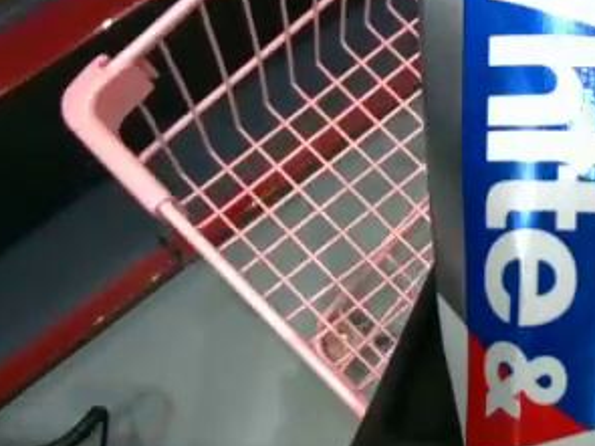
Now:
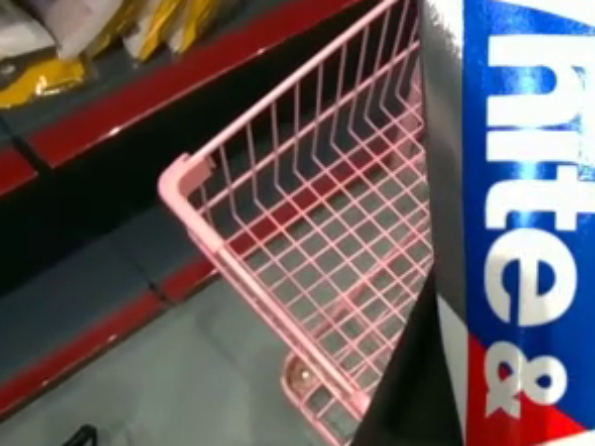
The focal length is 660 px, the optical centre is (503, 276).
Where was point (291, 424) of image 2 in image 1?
[329, 398]
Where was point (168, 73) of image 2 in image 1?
out of view
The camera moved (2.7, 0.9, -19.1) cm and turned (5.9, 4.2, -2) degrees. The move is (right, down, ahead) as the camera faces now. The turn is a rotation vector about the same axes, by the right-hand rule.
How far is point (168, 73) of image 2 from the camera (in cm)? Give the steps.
Same point in image 1: out of view, so can't triangulate
Depth ≈ 79.9 cm
